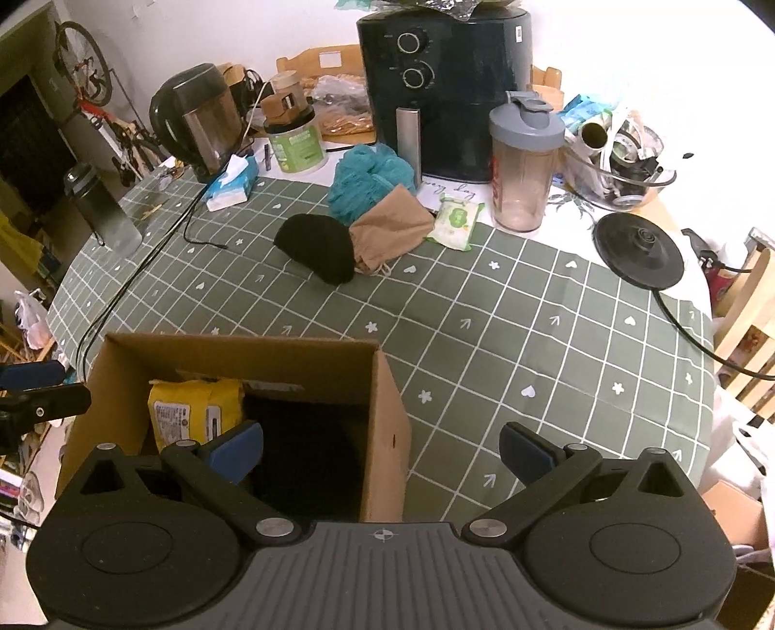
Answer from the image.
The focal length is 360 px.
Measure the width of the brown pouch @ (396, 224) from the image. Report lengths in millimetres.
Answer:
69 mm wide.
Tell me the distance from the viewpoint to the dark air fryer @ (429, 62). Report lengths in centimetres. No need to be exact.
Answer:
Close to 36 cm.
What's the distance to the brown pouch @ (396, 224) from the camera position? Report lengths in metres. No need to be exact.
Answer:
0.45 m, roughly.
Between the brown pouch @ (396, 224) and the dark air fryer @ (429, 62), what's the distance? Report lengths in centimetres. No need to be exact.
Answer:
I get 23 cm.
